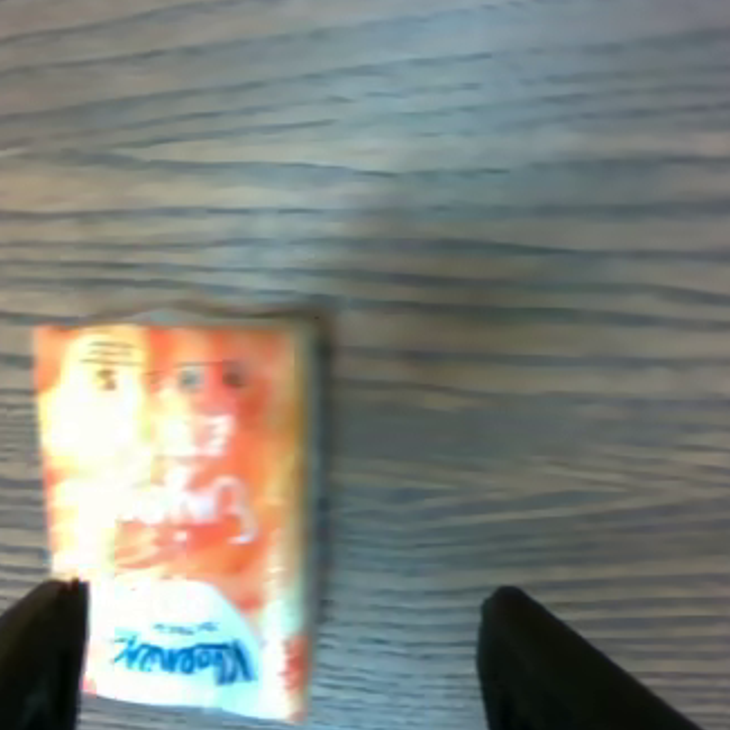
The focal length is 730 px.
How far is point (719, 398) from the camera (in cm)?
14.2
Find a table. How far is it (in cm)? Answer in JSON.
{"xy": [589, 221], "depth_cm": 14.1}
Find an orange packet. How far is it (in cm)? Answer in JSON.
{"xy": [176, 513], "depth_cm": 13.4}
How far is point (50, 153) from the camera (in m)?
0.156
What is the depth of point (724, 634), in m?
0.148
